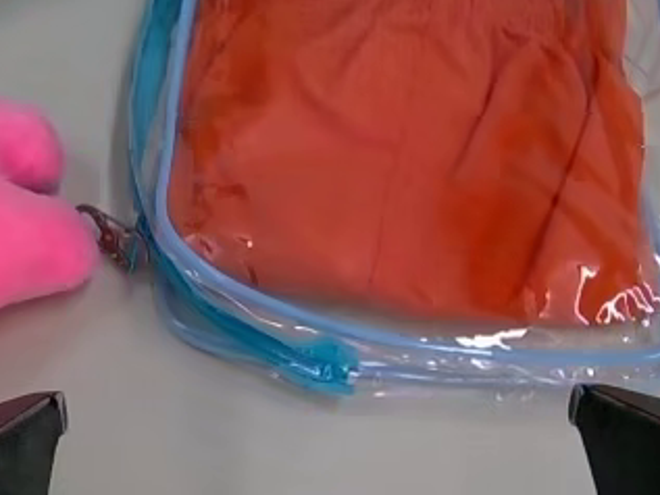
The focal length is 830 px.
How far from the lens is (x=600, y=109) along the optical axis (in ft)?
0.998

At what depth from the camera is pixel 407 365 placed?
10.18 inches

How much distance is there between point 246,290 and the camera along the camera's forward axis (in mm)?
241

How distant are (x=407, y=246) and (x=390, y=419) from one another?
0.055m

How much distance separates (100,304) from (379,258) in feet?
0.295

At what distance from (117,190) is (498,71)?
14.3 centimetres

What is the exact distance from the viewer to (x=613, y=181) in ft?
0.952

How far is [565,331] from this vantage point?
271 mm

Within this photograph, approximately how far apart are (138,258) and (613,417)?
194 mm

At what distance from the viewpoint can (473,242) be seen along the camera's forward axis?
0.268 m

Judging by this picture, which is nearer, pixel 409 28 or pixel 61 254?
pixel 61 254

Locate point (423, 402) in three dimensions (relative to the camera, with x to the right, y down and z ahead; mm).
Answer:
(30, 49, 258)

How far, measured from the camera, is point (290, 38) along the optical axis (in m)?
0.294

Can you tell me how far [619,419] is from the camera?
9.3cm

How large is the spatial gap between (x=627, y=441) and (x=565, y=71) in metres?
0.242

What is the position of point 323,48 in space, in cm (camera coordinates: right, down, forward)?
(-0.3, -6.8, 29.3)

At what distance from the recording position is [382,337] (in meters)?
0.253

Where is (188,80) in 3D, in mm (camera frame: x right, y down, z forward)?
(-48, -55, 280)

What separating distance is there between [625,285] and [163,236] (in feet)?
0.495
